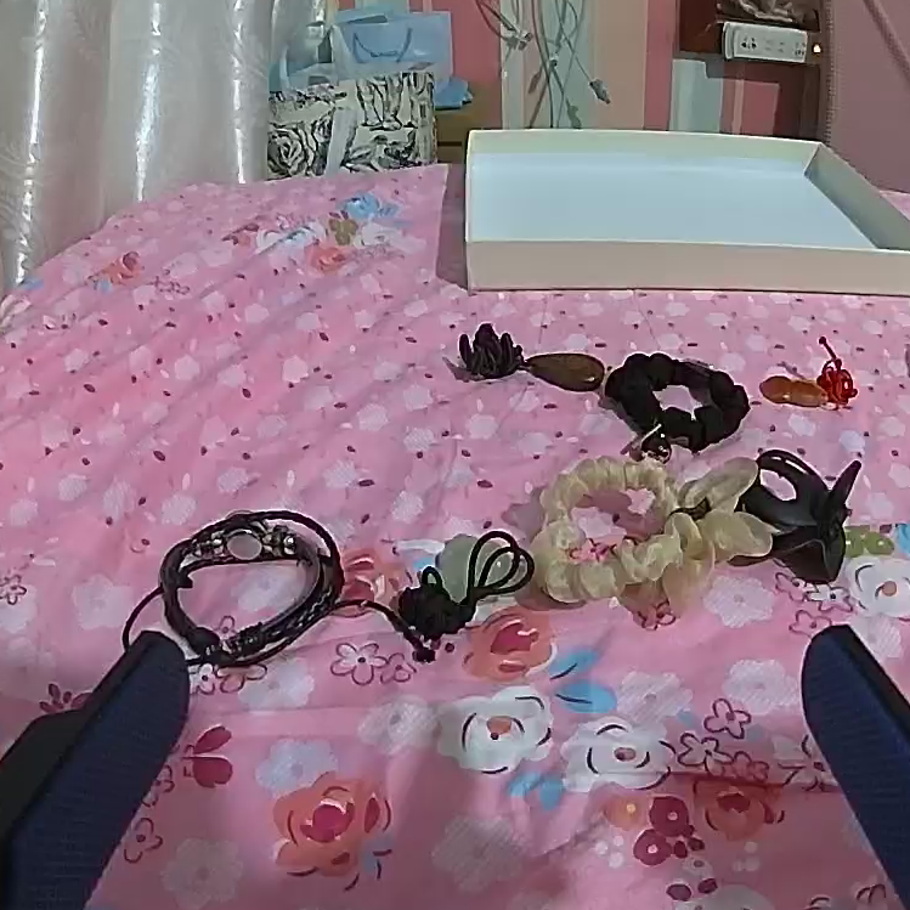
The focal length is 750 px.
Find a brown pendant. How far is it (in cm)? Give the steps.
Position in the image: (567, 369)
Opposite edges: (529, 372), (605, 372)
Size in the image = 605 − 529 = 76 px
True size ≈ 3.9 cm
Depth = focal length × true size / size in the image = 750 × 3.9 / 76 = 38.5 cm
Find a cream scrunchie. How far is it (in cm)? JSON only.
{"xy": [704, 523], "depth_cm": 25.1}
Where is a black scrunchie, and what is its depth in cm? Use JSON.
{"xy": [636, 385], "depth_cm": 35.4}
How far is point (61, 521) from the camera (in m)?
0.286
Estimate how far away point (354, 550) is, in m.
0.288
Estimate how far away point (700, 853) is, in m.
0.185
